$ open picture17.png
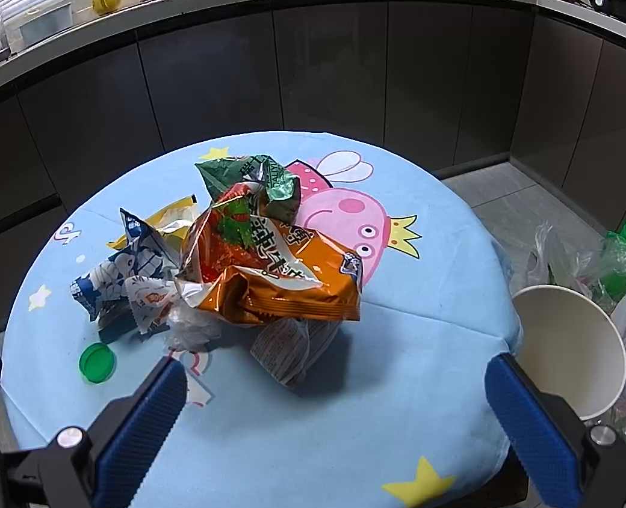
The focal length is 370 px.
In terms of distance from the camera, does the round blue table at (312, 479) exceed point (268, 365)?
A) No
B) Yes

A

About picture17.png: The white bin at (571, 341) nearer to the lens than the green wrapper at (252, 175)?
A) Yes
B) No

B

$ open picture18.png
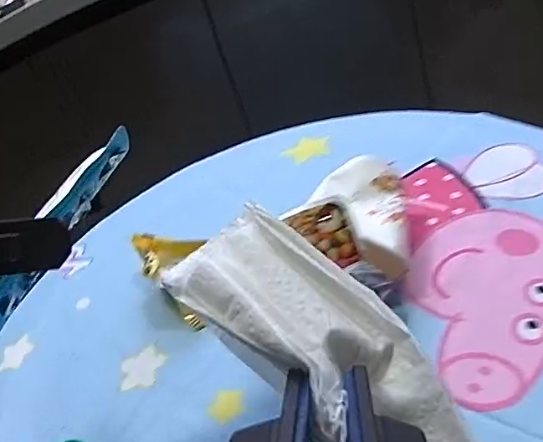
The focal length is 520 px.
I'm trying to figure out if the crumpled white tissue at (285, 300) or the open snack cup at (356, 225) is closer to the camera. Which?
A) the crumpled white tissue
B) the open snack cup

A

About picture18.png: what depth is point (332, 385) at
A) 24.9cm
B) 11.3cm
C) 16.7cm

B

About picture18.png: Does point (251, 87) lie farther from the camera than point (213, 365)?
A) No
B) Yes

B

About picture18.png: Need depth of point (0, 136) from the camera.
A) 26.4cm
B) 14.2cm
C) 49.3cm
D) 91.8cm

D

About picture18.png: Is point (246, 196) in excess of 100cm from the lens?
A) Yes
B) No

B

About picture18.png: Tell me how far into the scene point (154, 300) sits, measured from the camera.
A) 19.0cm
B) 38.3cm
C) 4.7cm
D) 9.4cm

B

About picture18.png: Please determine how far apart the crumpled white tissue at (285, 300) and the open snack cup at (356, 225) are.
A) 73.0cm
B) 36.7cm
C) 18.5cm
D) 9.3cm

C

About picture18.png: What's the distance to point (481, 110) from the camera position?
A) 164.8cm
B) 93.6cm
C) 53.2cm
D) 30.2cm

B

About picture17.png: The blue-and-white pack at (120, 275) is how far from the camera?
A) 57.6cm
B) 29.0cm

B

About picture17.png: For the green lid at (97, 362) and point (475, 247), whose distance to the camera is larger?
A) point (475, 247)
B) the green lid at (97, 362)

A

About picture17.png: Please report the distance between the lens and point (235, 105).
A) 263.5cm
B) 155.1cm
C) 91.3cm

C

